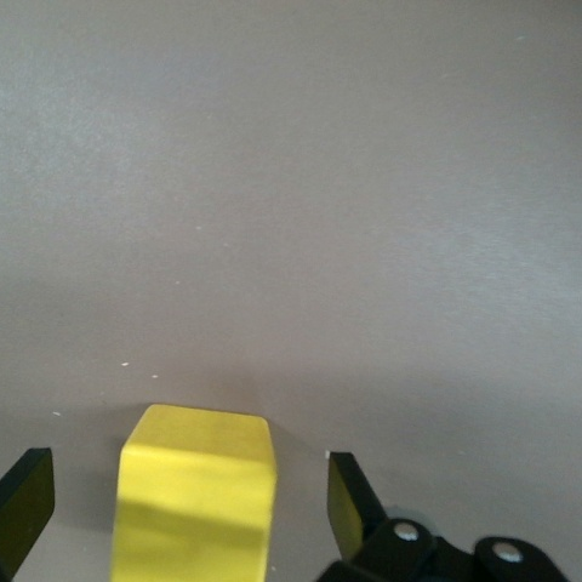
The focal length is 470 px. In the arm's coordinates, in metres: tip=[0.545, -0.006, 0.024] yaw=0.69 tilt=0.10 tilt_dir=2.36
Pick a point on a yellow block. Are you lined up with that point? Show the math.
Yellow block: at (197, 496)
Where the gripper would land: (195, 463)
Offset right in the image ~ 0.002 m
Offset up in the image ~ -0.003 m
Image right, in the arm's axes = (cos(yaw), sin(yaw)) = (cos(0.69), sin(0.69)) = (0.771, 0.637)
Image up, in the arm's axes = (-sin(yaw), cos(yaw)) = (-0.637, 0.771)
Move = offset right * image right + offset up * image up = 0.002 * (0.771, 0.637) + (-0.003) * (-0.637, 0.771) = (0.003, -0.001) m
Target = tip + move = (0.545, -0.006) + (0.003, -0.001) = (0.548, -0.007) m
Distance to move = sqrt(0.003**2 + (-0.001)**2) = 0.003 m
Lined up (within 0.02 m)? 0.003 < 0.02, so yes
